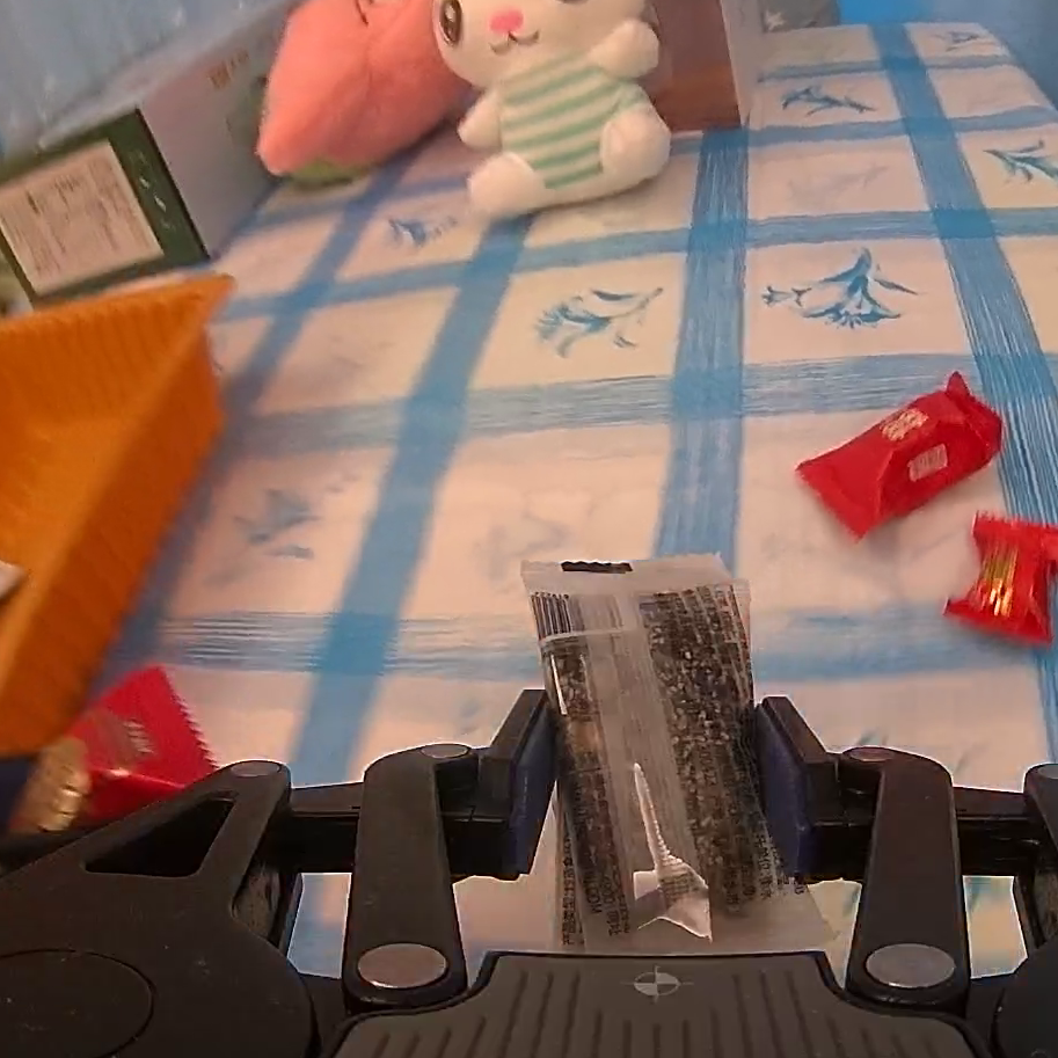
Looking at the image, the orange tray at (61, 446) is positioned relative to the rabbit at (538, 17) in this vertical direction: down.
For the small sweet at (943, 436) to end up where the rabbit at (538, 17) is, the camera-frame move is 0.15 meters left, 0.22 meters up and 0.11 meters forward.
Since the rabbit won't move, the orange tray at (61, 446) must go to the right in the image to meet it.
